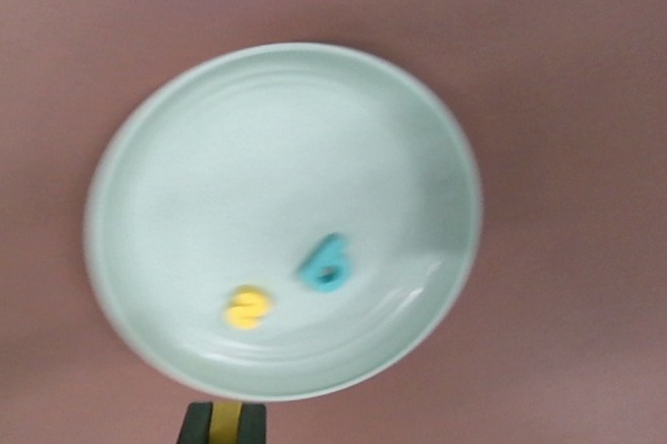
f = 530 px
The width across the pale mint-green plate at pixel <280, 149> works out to 7.8 inches.
